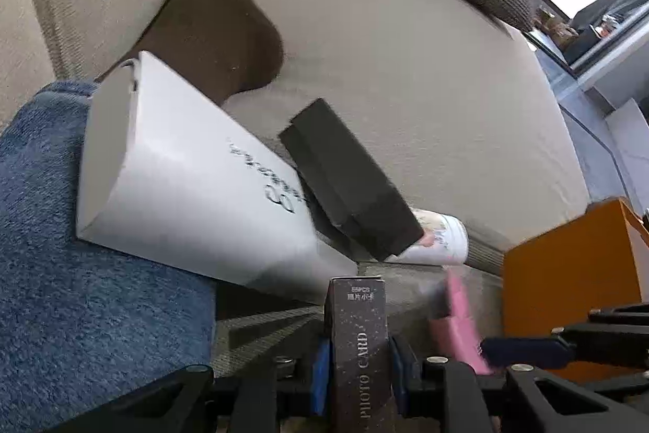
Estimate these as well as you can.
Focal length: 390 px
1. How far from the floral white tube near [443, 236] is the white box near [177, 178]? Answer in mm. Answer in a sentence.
The estimated distance from the floral white tube near [443, 236] to the white box near [177, 178] is 209 mm.
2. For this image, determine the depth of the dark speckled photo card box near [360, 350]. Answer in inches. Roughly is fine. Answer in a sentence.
The distance from the camera to the dark speckled photo card box near [360, 350] is 6 in.
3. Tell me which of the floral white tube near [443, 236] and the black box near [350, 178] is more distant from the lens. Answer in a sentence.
Between the black box near [350, 178] and the floral white tube near [443, 236], the one that lies farther from the camera is the floral white tube.
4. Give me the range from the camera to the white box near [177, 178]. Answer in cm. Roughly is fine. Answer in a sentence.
Along the camera's viewing axis, the white box near [177, 178] is 10 cm out.
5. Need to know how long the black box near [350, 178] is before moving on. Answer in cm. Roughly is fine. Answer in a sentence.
The estimated length of the black box near [350, 178] is 9 cm.
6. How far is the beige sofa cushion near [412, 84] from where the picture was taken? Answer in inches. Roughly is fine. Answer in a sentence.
From the lens, the beige sofa cushion near [412, 84] is about 15 in away.
